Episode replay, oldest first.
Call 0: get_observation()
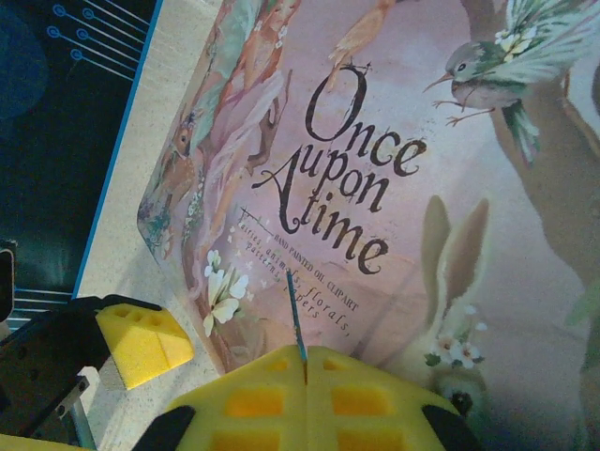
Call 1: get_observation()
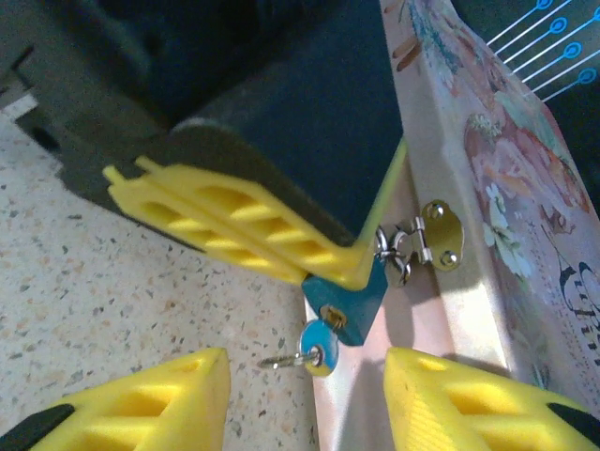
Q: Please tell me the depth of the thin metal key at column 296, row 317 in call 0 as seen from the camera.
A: approximately 4.6 inches
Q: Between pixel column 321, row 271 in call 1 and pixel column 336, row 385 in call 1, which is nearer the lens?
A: pixel column 321, row 271 in call 1
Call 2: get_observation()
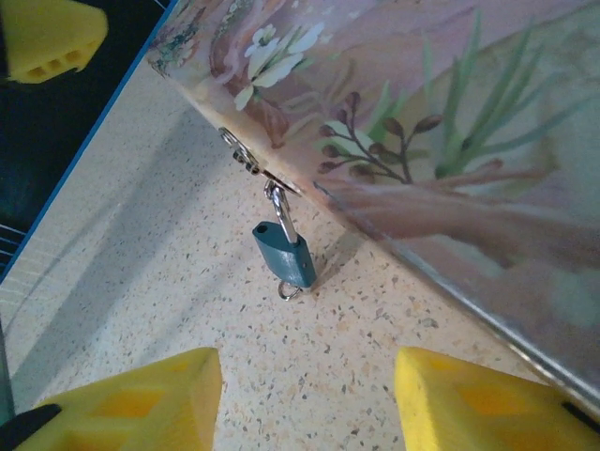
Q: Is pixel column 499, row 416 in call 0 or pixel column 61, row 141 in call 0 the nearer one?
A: pixel column 499, row 416 in call 0
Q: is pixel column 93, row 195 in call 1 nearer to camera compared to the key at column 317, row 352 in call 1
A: yes
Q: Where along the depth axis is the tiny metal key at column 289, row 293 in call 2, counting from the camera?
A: approximately 7.1 inches
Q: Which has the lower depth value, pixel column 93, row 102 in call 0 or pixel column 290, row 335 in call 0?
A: pixel column 290, row 335 in call 0
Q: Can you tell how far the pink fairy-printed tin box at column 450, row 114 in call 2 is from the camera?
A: approximately 2.6 inches
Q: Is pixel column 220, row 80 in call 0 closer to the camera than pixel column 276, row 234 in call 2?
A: no
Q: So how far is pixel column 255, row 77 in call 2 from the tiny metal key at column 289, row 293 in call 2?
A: approximately 4.1 inches
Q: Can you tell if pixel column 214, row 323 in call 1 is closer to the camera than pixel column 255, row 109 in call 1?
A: no
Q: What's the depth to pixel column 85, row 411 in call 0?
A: approximately 19.2 inches
